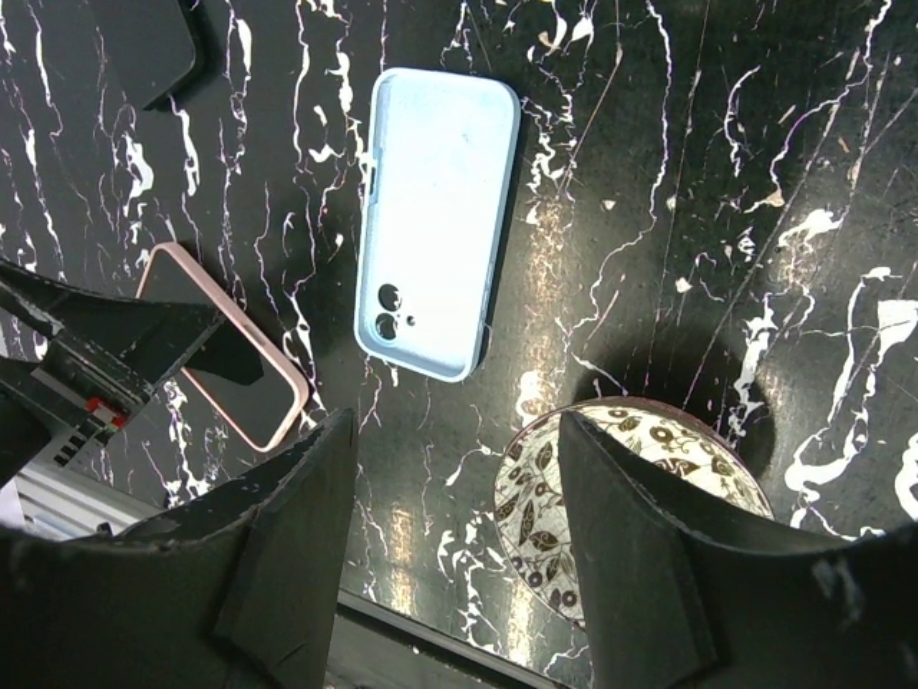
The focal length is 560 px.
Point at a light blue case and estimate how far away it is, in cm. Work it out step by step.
Location: (445, 129)
Endpoints: (407, 366), (451, 74)
Span in the image = √((451 − 407)² + (366 − 74)²) = 295 px
Real span ≈ 15.2 cm
Depth = focal length × real span ÷ span in the image = 560 × 15.2 ÷ 295 = 28.9 cm
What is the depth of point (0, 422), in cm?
26.5
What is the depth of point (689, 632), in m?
0.063
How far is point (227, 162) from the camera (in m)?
0.347
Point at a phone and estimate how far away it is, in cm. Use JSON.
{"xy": [148, 36], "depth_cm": 33.7}
